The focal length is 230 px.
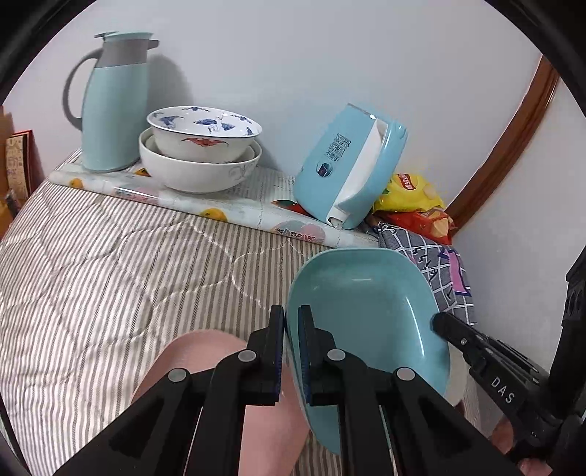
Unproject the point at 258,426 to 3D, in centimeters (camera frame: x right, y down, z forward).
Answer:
(-2.8, 15.9, 16.2)

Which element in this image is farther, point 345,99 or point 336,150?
point 345,99

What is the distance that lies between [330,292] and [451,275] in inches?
14.39

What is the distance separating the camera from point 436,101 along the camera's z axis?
12.86 inches

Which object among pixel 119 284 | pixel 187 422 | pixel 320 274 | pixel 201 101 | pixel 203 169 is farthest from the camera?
pixel 201 101

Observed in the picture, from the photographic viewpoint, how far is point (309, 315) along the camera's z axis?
0.109 m

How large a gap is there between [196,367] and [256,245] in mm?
179

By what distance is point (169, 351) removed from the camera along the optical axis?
158mm

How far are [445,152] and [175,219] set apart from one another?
0.605 meters

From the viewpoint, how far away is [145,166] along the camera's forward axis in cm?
24.6

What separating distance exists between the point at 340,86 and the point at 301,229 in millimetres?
289

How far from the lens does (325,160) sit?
325 millimetres

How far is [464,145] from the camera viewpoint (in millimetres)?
398

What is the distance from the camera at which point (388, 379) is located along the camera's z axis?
0.227ft

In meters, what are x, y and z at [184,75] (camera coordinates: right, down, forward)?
(-0.191, -0.327, 0.280)

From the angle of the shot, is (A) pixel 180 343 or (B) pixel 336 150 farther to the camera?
(B) pixel 336 150

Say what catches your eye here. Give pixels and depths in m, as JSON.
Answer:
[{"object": "striped cloth", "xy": [110, 275], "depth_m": 0.196}, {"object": "teal dish", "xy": [366, 311], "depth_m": 0.171}, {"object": "pink plate", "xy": [205, 352], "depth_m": 0.178}]

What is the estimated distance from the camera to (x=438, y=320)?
14.9cm
